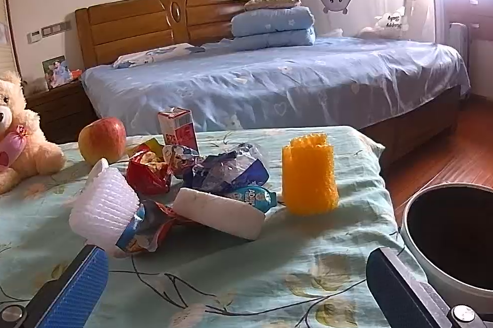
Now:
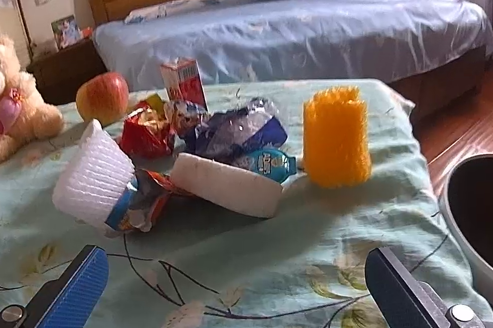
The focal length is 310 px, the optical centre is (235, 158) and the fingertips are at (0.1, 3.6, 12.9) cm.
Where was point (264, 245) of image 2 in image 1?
[250, 260]
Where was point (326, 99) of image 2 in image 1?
[300, 143]
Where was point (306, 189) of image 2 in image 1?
[284, 218]
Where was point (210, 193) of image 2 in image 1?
[207, 219]
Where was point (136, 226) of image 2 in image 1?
[144, 247]
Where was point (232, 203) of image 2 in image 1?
[225, 227]
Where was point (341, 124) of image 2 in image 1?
[312, 164]
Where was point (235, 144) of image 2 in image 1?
[225, 182]
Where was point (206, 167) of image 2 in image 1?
[203, 199]
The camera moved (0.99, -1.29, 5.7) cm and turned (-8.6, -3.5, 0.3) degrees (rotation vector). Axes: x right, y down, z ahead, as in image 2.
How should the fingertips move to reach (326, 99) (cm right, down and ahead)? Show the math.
In image 1: (300, 143)
Lens distortion: small
Without the rotation = (300, 143) rotated by (8.6, 3.5, -0.3) degrees = (321, 95)
Disparity in x = 321 − 326 = -5 px, too small to triangulate
Estimated depth ≈ 22.8 cm
Right of the camera ≈ 7.0 cm
Down from the camera ≈ -4.6 cm
Offset = (right, down, depth) − fingertips = (7.0, -4.6, 22.8) − (0.1, 3.6, 12.9) = (6.9, -8.2, 9.9) cm
Between the fingers? no
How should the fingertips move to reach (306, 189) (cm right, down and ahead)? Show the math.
In image 1: (284, 218)
Lens distortion: small
Without the rotation = (284, 218) rotated by (8.6, 3.5, -0.3) degrees = (303, 171)
Disparity in y = 171 − 189 = -18 px
Pixels from centre = 171 − 158 = 13 px
Depth = (focal length × move down − pixels from centre × move ahead) / disparity = (310 × (-1.29) − 13 × 5.7) / (-18) = (-399.9 − 74.1) / (-18) = -474 / (-18) = 26.3 cm
Right of the camera ≈ 6.2 cm
Down from the camera ≈ 2.7 cm
Offset = (right, down, depth) − fingertips = (6.2, 2.7, 26.3) − (0.1, 3.6, 12.9) = (6.1, -0.9, 13.4) cm
Between the fingers? no
